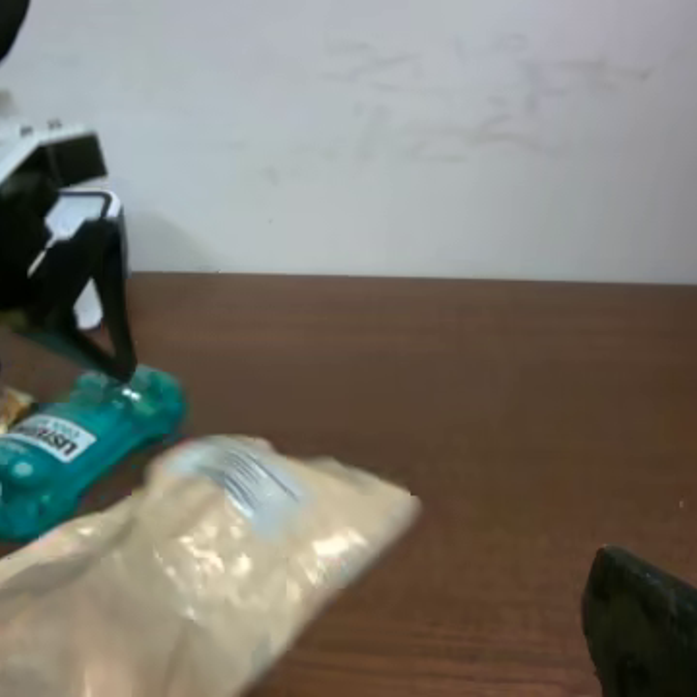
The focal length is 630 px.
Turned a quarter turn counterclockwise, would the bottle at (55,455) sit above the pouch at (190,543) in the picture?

no

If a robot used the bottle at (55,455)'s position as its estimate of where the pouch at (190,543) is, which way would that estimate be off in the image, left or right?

left

